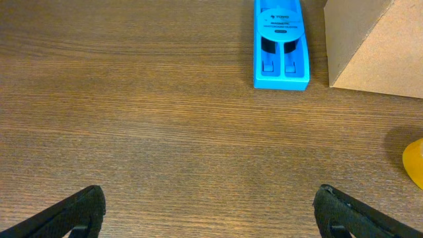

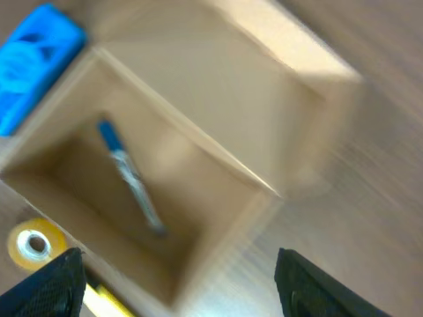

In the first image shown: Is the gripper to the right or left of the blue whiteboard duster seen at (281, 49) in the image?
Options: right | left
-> left
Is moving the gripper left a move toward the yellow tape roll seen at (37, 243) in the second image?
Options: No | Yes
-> Yes
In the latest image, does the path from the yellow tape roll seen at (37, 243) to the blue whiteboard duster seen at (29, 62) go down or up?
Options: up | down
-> up
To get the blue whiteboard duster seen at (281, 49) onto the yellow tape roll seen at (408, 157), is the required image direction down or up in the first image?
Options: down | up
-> down
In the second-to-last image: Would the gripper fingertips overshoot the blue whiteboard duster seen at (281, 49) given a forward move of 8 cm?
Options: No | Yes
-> No
